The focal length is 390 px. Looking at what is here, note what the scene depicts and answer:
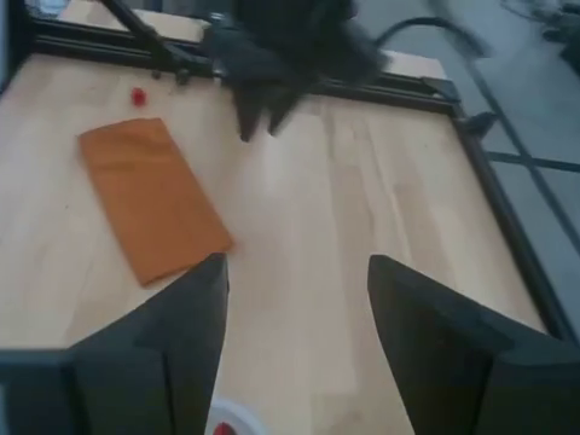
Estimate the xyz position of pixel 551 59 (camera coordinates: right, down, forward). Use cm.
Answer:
(193.0, -116.8, 303.0)

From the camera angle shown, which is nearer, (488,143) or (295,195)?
(295,195)

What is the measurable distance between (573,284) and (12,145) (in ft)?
6.47

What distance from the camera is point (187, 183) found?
0.48 m

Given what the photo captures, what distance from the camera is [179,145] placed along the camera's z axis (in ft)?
1.75

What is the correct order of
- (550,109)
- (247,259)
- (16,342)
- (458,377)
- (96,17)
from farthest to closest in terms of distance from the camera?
(550,109) → (96,17) → (247,259) → (16,342) → (458,377)

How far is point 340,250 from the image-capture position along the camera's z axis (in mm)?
484

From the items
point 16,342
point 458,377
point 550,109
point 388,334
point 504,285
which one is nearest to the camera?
point 458,377

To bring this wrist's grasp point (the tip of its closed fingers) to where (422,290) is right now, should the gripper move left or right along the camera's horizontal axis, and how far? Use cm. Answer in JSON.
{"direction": "right", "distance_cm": 2.6}

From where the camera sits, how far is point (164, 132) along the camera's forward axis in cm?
51.7

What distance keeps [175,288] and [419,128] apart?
66.7 centimetres

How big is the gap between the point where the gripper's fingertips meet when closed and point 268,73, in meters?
0.23

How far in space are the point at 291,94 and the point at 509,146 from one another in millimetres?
2187

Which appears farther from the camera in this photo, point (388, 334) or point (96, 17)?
point (96, 17)

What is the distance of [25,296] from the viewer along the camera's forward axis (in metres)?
0.36

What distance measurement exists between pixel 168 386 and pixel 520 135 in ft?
8.68

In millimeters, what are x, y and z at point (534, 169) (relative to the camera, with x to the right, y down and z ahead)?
(1265, -248, 2123)

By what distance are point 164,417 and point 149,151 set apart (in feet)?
1.57

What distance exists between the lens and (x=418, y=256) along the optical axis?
50.6 cm

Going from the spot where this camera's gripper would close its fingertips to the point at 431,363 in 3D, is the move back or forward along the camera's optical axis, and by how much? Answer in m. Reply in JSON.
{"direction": "back", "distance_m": 0.032}

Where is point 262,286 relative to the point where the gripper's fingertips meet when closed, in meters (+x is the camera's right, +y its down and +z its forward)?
(-0.033, 0.058, 0.320)

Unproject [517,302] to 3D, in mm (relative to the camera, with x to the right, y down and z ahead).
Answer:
(276, 104, 497)

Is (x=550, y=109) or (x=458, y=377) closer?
(x=458, y=377)

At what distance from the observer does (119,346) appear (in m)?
0.06

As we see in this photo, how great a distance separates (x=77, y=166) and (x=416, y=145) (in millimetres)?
503

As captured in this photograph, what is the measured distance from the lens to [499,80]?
2665 mm

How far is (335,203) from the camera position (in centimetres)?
53.1
